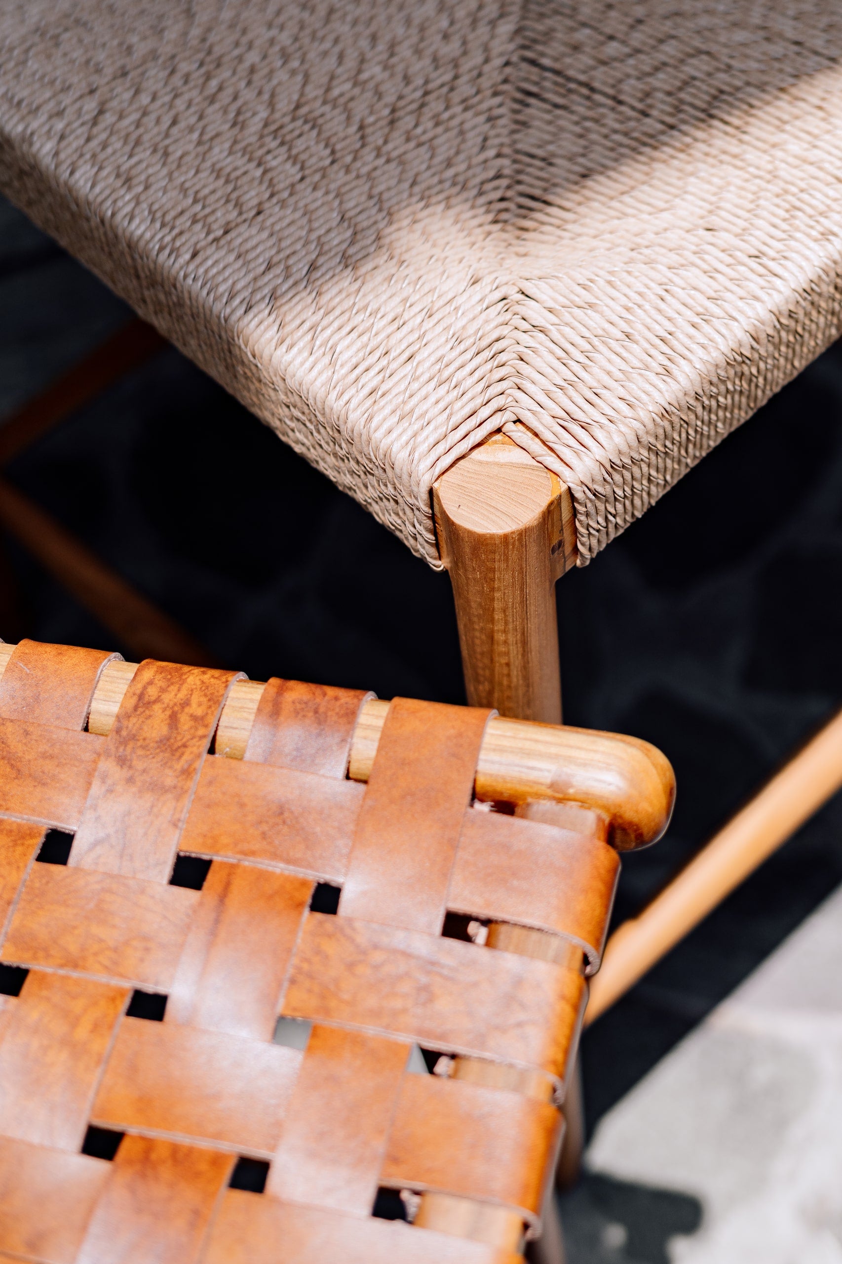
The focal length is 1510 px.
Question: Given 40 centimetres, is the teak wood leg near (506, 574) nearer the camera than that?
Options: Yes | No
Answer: No

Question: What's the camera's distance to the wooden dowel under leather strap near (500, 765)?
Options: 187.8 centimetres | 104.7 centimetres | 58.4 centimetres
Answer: 58.4 centimetres

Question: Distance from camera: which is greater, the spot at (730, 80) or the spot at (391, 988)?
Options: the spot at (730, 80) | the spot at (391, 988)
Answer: the spot at (730, 80)

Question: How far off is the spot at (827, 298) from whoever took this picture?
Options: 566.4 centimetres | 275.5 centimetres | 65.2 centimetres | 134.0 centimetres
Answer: 65.2 centimetres

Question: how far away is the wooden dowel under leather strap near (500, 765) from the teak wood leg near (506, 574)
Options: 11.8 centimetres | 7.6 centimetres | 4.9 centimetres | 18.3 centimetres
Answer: 7.6 centimetres

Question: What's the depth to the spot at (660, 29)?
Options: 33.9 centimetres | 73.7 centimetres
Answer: 73.7 centimetres

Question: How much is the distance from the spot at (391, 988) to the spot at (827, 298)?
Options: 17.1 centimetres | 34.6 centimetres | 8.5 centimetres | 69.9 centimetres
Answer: 34.6 centimetres

